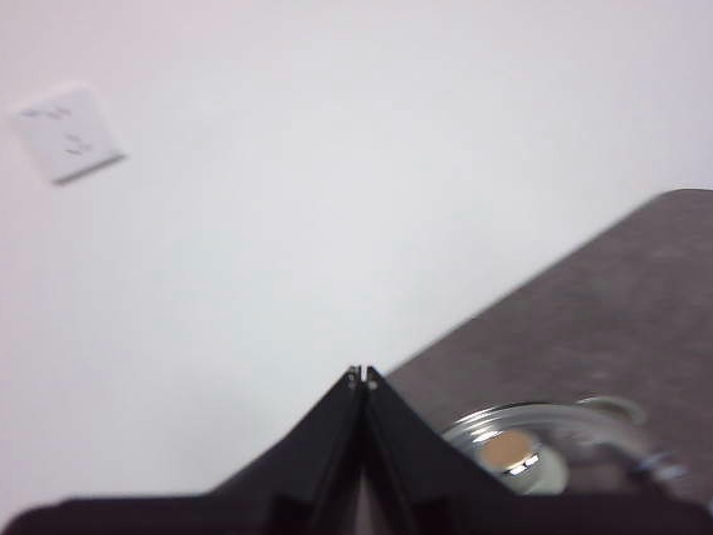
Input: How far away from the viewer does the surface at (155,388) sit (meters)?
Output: 0.783
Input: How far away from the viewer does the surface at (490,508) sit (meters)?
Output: 0.055
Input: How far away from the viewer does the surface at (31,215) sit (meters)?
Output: 0.675
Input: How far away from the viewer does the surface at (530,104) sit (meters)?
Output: 0.989
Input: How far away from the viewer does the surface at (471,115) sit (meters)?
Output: 0.936
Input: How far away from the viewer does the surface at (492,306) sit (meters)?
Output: 0.998
